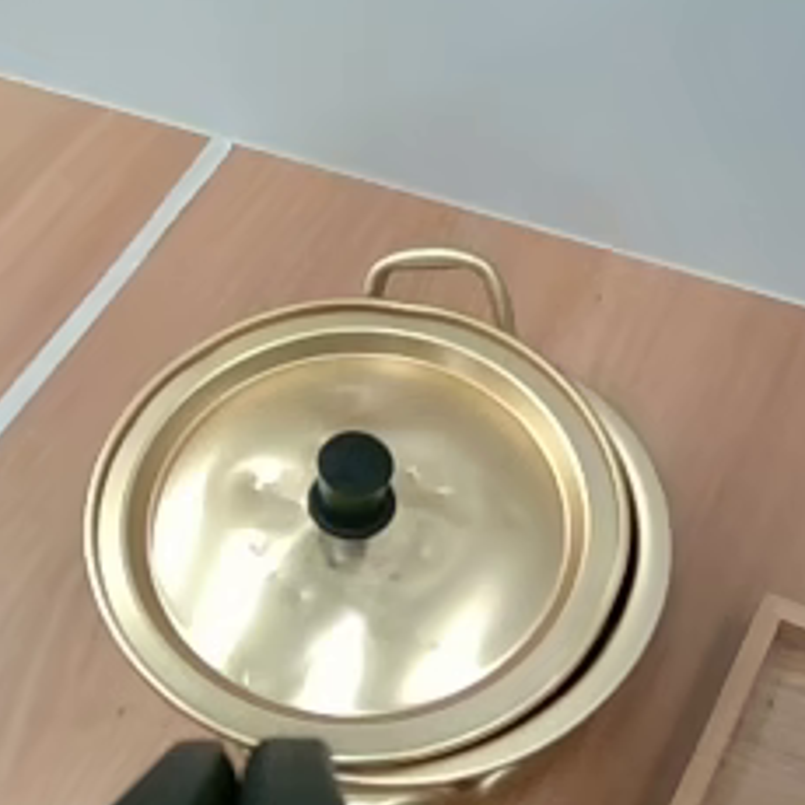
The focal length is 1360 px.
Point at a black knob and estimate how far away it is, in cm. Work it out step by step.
Pixel: (355, 502)
Opposite edges: (351, 432), (351, 537)
Size in the image = 537 − 432 = 105 px
Physical size ≈ 3.2 cm
Distance from the camera = focal length × physical size / size in the image = 1360 × 3.2 / 105 = 41.4 cm
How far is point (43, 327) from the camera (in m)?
0.599
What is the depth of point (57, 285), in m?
0.615
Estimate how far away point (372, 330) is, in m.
0.471
